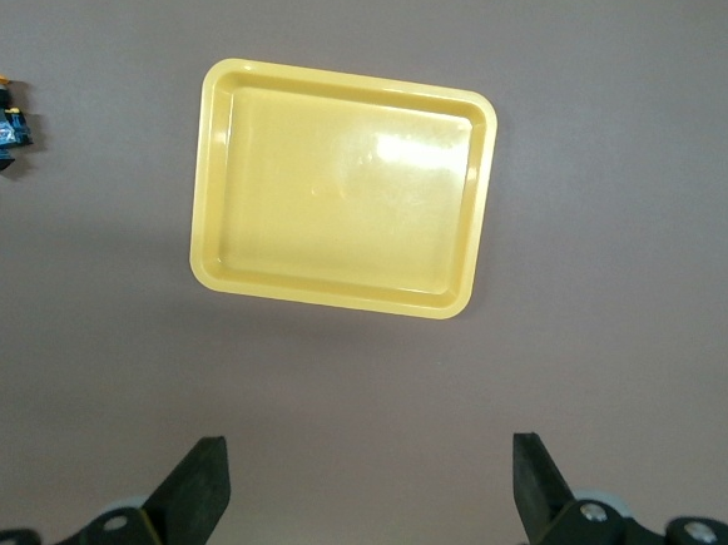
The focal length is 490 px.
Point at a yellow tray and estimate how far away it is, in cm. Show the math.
Location: (342, 183)
Opposite edges: (197, 170), (482, 209)
Span in pixels = sqrt((482 - 197)**2 + (209 - 170)**2) = 288 px
Physical span ~ 32.9 cm
Depth = focal length * physical span / span in pixels = 490 * 32.9 / 288 = 56.0 cm
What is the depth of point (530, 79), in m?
0.560
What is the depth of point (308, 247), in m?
0.590
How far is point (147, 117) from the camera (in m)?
0.567
